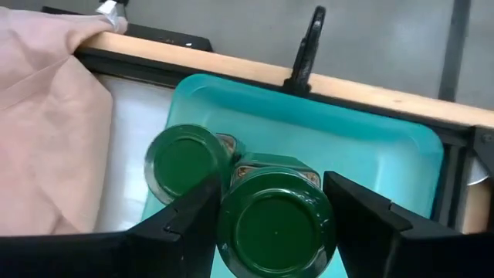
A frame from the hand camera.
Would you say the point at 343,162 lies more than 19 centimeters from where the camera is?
yes

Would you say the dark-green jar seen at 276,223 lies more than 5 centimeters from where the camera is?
yes

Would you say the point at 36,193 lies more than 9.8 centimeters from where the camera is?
yes

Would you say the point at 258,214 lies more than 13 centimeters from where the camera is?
no

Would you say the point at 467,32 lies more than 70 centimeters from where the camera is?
yes

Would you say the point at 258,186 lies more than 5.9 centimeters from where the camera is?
yes

